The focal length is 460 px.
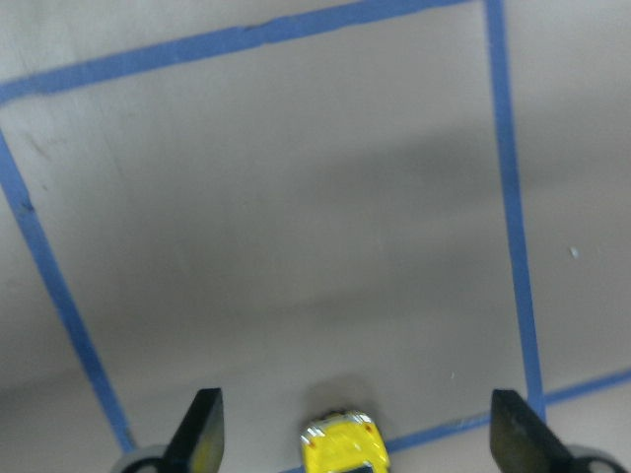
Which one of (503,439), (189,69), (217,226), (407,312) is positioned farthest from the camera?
(407,312)

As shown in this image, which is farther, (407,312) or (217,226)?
(407,312)

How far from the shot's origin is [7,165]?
8.76 inches

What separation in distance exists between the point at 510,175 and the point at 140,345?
8.90 inches

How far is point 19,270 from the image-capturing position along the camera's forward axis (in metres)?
0.237

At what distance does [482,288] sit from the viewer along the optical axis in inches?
10.61

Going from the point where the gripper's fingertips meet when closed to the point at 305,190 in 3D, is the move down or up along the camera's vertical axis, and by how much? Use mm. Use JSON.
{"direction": "up", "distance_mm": 83}

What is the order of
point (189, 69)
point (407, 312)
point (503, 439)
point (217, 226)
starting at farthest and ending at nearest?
point (407, 312) → point (217, 226) → point (189, 69) → point (503, 439)

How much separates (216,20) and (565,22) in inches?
6.97

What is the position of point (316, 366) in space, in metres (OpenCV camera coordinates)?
(-0.001, 0.076, 0.271)

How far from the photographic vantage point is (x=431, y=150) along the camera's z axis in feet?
0.802

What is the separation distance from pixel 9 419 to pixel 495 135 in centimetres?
31.4

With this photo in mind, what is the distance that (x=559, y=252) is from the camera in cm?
26.9

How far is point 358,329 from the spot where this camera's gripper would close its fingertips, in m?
0.108

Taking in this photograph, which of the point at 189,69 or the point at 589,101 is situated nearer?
the point at 189,69

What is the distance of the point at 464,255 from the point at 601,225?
0.084 meters

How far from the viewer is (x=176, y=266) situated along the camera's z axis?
0.246 m

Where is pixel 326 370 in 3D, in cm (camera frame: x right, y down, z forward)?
(0.5, 7.9, 27.2)

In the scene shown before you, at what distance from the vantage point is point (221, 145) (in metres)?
0.232

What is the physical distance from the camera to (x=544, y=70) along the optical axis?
240mm

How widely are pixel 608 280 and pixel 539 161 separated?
92 mm

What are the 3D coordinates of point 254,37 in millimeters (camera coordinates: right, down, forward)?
(-30, -96, 220)

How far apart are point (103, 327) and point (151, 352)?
29 mm

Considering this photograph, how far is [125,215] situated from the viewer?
236 mm

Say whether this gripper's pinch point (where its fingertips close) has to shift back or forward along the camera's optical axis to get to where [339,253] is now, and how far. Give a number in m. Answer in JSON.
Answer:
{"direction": "forward", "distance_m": 0.094}

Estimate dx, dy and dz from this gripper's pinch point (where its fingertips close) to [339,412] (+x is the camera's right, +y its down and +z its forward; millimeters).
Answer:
(1, 50, 121)
